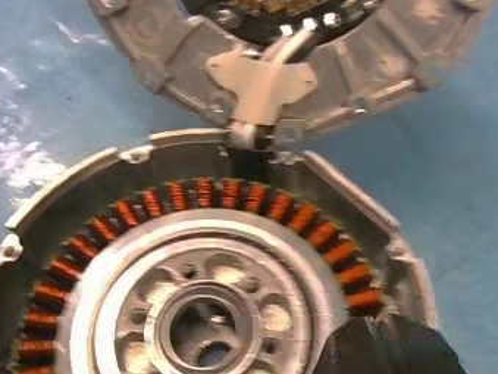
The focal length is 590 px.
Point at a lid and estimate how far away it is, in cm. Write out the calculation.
Position in the image: (296, 25)
Edge pixels: (106, 29), (478, 29)
Size in pixels = 478 − 106 = 372 px
Actual size ≈ 8.3 cm
Depth = focal length × actual size ÷ size in pixels = 590 × 8.3 ÷ 372 = 13.2 cm
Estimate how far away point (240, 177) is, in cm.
14.5
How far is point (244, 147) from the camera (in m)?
0.138
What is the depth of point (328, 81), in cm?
13.3
